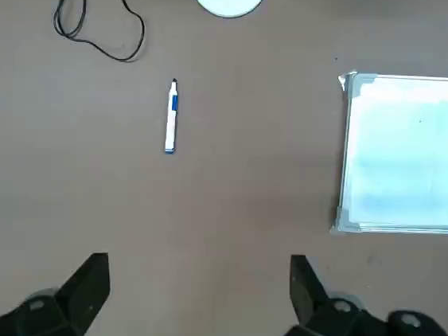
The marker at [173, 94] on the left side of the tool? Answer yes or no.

yes

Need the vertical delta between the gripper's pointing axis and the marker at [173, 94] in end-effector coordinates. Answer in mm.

115 up

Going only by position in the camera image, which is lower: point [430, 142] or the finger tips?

the finger tips

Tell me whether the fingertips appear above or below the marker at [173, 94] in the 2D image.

below

